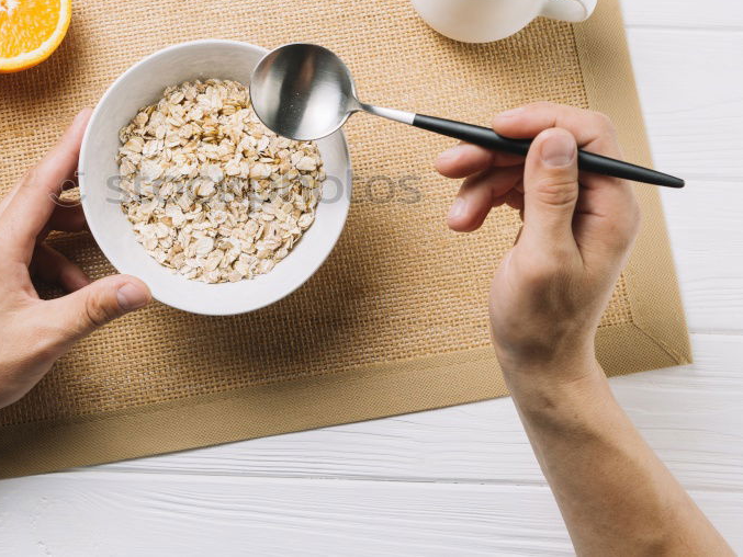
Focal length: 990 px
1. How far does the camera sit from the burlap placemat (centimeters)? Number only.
54.4
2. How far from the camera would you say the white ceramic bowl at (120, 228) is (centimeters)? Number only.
50.1
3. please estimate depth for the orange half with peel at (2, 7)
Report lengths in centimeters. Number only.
52.6
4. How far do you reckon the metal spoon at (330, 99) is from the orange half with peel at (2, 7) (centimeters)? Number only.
18.1
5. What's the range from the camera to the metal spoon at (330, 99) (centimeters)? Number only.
50.3
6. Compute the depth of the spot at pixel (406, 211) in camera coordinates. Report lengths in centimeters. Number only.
54.4
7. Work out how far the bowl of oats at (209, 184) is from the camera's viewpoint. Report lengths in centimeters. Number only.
50.5
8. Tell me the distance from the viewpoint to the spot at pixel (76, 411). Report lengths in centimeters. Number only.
54.2
